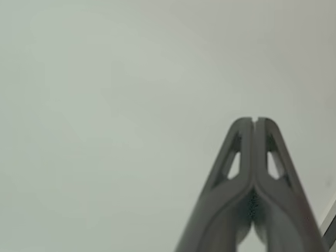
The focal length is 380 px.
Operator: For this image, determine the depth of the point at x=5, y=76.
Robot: 753 mm
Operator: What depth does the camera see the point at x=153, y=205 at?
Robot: 905 mm
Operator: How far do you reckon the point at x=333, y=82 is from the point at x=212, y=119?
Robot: 249 mm
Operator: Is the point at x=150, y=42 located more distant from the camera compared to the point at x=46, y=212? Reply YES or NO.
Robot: NO
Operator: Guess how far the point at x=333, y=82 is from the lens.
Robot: 677 mm
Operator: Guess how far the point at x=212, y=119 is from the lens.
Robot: 756 mm
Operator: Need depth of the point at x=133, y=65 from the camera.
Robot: 709 mm
